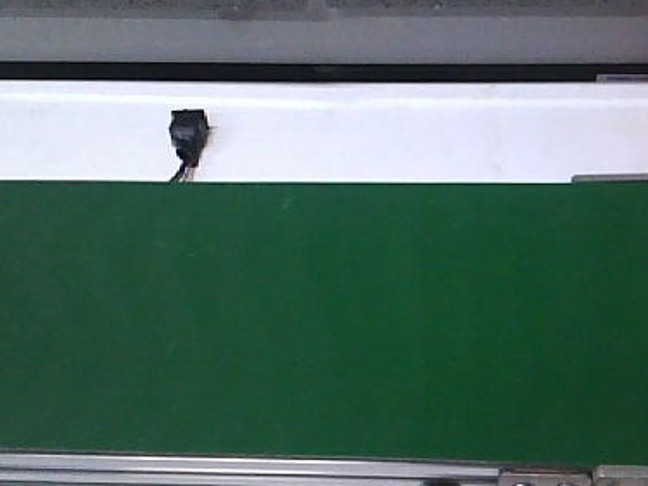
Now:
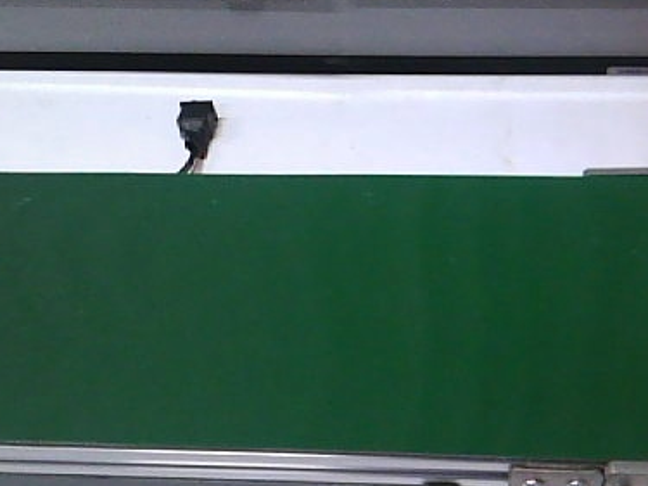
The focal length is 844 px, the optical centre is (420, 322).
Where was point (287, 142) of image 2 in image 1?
[279, 150]
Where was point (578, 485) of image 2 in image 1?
out of view
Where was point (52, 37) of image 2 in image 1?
[44, 47]
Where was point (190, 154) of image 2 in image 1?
[182, 163]
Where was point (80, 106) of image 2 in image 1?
[72, 115]
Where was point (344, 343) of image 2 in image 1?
[334, 349]
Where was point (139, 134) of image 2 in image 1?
[130, 142]
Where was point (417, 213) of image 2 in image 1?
[406, 220]
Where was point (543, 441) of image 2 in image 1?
[532, 446]
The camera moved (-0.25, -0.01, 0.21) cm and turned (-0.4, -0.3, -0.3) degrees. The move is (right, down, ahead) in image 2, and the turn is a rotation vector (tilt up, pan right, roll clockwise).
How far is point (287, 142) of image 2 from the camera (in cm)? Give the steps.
Same point in image 1: (279, 150)
Lens distortion: small
Without the rotation = (279, 150) rotated by (0.4, 0.3, 0.3) degrees = (284, 143)
Parallax in x = 284 - 287 = -3 px, too small to triangulate
Depth: about 51.7 cm
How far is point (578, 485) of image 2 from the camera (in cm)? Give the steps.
Same point in image 1: out of view, so can't triangulate
Depth: about 29.9 cm
